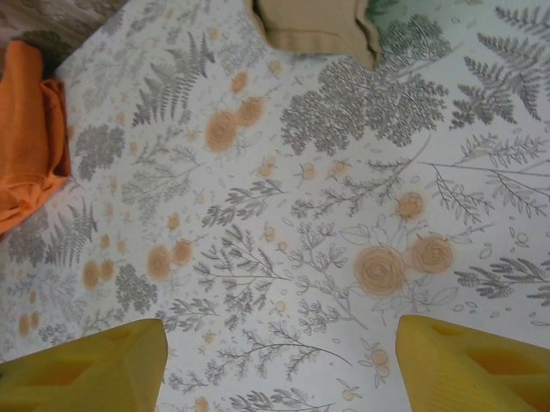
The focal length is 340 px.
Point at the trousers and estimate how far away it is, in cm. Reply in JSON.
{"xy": [25, 137], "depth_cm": 49.8}
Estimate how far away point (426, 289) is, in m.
0.243
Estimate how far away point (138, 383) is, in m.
0.077
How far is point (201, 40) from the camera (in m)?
0.397
